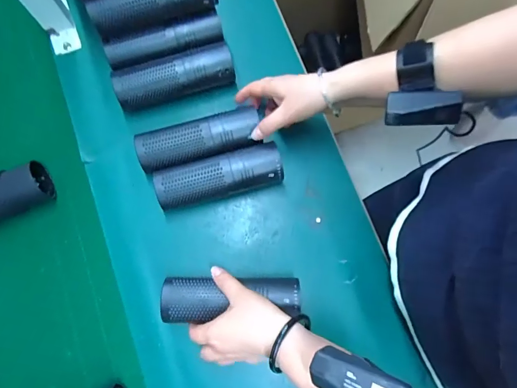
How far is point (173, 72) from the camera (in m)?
0.50
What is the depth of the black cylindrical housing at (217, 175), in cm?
47.8
